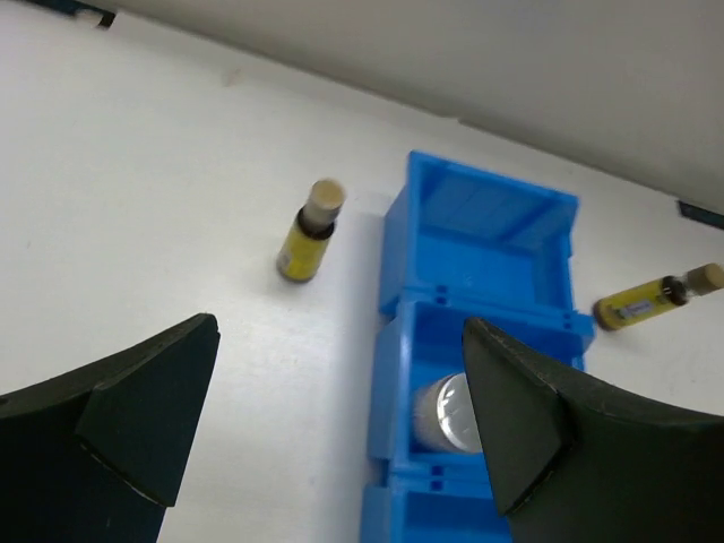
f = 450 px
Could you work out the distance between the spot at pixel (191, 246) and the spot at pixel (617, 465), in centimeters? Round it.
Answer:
46 centimeters
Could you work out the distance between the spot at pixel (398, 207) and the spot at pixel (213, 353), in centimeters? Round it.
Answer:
36 centimeters
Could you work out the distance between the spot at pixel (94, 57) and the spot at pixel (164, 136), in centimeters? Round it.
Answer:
13 centimeters
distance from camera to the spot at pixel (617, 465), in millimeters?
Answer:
61 millimeters
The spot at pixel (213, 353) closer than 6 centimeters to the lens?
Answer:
Nope
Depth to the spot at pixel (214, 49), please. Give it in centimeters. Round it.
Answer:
57 centimeters
